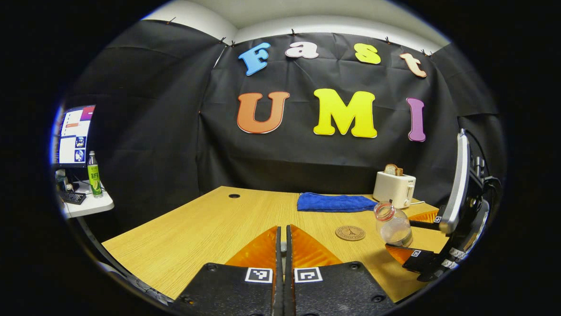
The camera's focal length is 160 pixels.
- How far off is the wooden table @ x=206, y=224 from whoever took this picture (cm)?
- 34.5 cm
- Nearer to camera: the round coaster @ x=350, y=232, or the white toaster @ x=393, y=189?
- The round coaster
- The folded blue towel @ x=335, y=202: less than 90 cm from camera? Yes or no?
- Yes
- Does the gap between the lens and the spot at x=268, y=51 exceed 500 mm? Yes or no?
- Yes
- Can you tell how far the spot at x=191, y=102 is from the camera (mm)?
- 759 mm
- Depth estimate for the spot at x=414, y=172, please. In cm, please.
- 59.6 cm
